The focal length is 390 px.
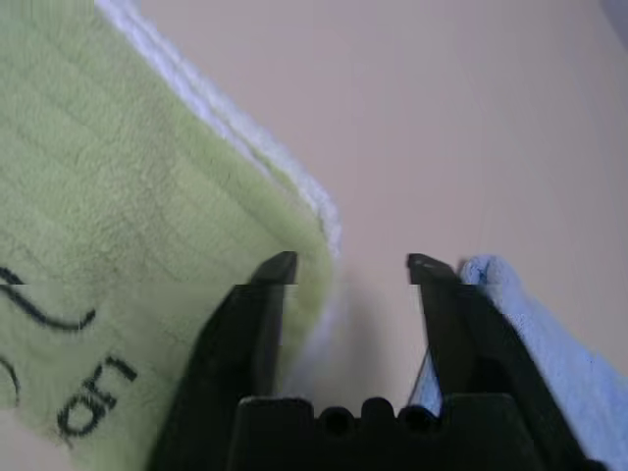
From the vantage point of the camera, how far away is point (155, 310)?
12.6cm

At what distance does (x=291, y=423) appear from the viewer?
0.063 meters

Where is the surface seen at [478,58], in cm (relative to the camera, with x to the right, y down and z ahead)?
(14.5, -15.3, 33.1)

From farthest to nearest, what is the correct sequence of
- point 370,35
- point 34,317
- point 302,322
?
point 370,35 > point 302,322 > point 34,317

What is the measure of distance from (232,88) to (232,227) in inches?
2.52

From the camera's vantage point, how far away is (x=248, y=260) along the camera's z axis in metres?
0.149

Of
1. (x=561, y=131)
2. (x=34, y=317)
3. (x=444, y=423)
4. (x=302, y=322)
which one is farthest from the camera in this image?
(x=561, y=131)

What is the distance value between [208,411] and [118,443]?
59 mm

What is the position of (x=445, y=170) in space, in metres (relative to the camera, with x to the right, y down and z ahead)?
(0.087, -0.042, 0.248)

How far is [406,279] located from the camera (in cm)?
19.7

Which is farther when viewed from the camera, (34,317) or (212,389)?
(34,317)

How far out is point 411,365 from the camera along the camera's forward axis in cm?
18.1

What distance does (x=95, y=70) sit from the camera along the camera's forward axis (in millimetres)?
135

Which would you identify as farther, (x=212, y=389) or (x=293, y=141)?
(x=293, y=141)

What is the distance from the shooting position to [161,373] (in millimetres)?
122

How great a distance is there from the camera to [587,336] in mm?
294

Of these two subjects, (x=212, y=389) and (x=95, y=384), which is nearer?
(x=212, y=389)

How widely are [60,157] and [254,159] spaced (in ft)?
0.231

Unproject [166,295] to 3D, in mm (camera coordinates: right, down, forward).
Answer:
(-48, 20, 129)

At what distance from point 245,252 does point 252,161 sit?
4.0cm

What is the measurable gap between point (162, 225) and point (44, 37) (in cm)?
7.4

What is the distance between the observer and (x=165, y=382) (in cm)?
12.2

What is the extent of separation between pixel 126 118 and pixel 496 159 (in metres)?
0.259
